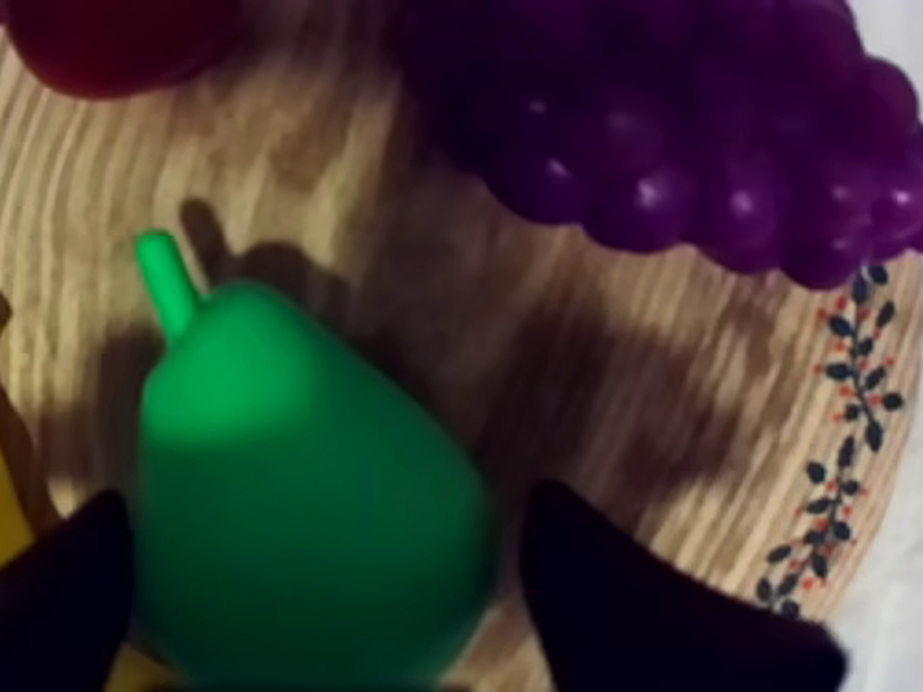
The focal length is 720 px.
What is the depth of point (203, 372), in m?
0.108
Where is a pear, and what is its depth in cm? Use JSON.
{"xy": [299, 499], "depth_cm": 10.2}
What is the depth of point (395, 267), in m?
0.142
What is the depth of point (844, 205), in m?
0.092
